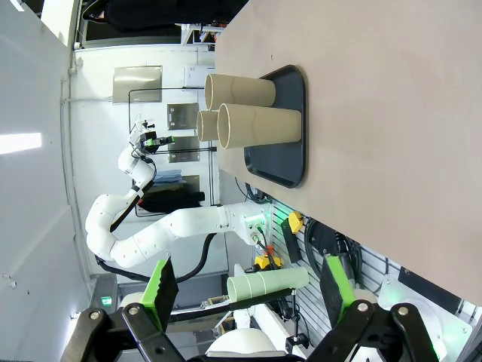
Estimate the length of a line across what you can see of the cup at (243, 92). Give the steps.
True size ≈ 16.8 cm
Edges: (205, 92), (275, 92)
Size in the image = 275 - 205 = 70 px
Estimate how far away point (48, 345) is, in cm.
209.8
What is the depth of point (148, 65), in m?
3.892
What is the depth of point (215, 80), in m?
0.564
